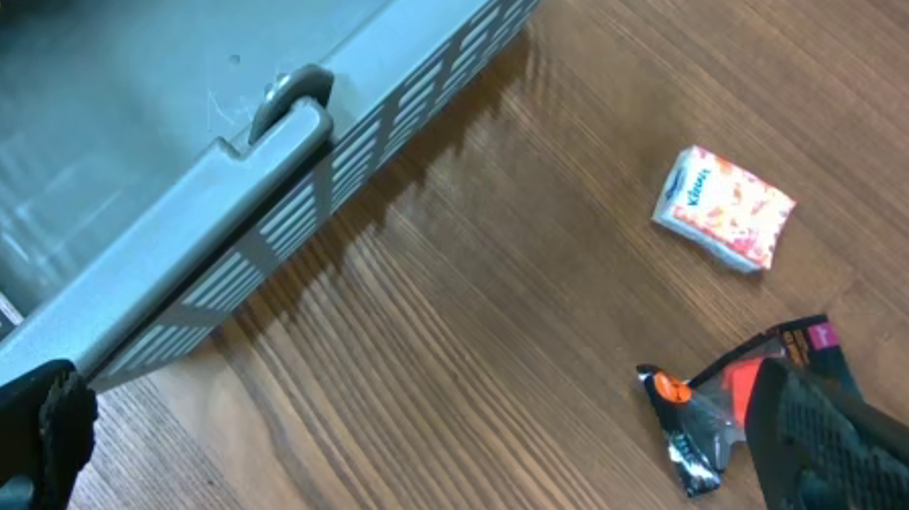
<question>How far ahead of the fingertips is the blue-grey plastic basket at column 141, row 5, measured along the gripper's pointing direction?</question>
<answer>34.3 centimeters</answer>
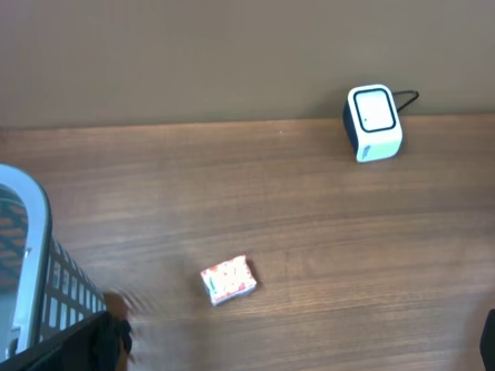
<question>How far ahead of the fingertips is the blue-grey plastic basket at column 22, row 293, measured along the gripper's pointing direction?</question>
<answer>14.3 centimeters</answer>
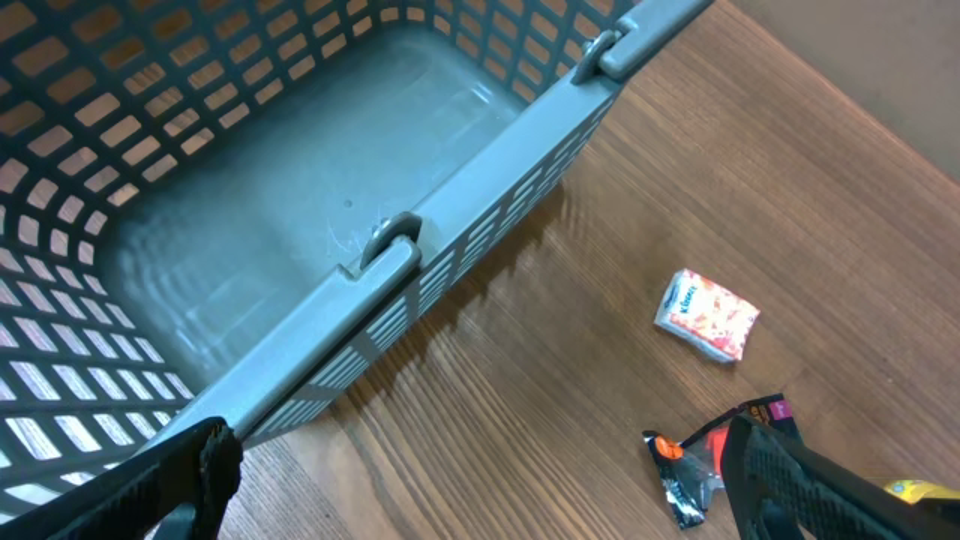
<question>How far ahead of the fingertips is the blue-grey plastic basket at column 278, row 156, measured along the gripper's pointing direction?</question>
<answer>34.7 centimeters</answer>
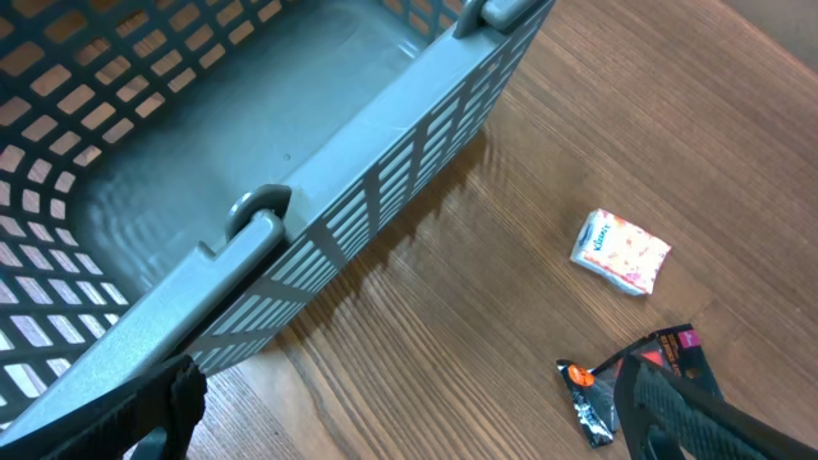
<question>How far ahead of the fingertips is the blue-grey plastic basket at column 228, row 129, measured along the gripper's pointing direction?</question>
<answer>32.3 centimeters</answer>
